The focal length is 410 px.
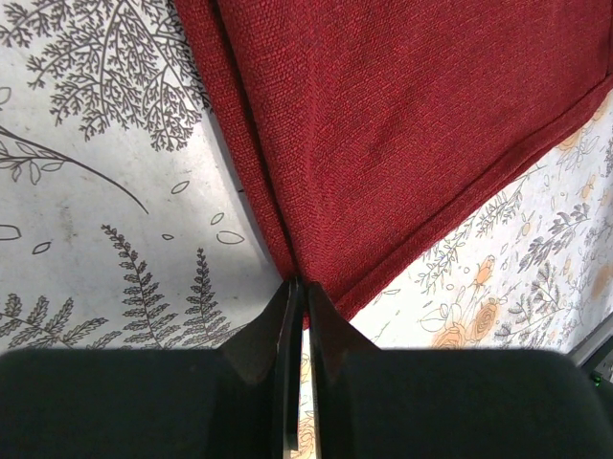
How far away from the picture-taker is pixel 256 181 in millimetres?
126

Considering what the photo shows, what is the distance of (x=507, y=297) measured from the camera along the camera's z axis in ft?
0.894

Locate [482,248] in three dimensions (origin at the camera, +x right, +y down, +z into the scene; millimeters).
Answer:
(100, 11, 233)

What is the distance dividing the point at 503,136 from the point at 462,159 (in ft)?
0.112

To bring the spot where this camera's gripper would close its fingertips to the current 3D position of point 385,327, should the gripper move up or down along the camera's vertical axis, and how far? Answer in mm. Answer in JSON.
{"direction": "down", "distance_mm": 27}

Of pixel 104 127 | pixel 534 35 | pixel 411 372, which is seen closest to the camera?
pixel 411 372

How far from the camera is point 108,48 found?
97 millimetres

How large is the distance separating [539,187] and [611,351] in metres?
0.334

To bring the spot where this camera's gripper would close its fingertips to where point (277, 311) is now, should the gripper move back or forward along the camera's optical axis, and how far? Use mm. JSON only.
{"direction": "back", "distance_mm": 40}

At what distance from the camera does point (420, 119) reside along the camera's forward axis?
161mm

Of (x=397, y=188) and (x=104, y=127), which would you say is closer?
(x=104, y=127)

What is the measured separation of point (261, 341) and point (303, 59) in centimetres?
7.9

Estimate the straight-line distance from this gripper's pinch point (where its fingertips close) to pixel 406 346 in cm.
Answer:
9.2

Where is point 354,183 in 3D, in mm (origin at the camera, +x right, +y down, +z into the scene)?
(18, -17, 150)

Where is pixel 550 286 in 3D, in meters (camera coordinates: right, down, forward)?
(0.189, 0.044, 0.316)

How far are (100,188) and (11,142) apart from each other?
0.021 m

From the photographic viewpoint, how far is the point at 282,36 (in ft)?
0.363

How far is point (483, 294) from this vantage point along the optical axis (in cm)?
25.0

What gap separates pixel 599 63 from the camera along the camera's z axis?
0.238 metres

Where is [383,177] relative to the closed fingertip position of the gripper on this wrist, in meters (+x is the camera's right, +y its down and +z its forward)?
(0.031, -0.040, 0.009)

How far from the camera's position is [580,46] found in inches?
8.67

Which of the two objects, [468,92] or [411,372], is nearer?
[411,372]

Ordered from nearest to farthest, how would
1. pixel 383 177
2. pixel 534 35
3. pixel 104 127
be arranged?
pixel 104 127 → pixel 383 177 → pixel 534 35

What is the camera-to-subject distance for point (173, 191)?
116 millimetres

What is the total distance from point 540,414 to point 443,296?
0.660 feet

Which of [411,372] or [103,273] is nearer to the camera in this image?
[411,372]

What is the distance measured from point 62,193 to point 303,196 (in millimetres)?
67
